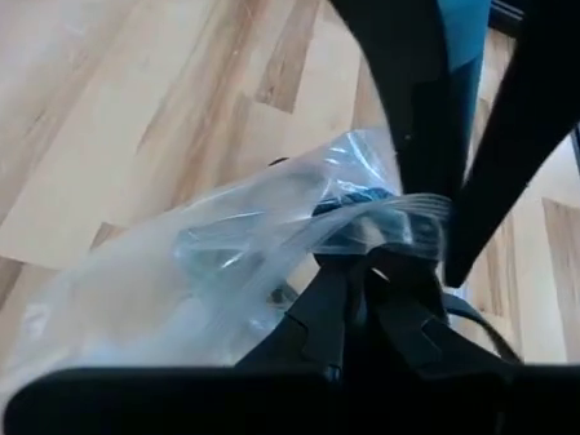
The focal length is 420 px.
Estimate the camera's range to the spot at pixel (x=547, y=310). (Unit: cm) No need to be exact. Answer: 29 cm
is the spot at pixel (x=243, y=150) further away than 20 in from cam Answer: no
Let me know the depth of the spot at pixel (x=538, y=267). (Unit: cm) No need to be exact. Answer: 31 cm
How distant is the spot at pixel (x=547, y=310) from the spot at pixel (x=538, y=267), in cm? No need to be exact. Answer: 3 cm
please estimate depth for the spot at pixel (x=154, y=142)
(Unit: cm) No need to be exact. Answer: 27 cm
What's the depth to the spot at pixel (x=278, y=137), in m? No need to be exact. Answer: 0.30 m
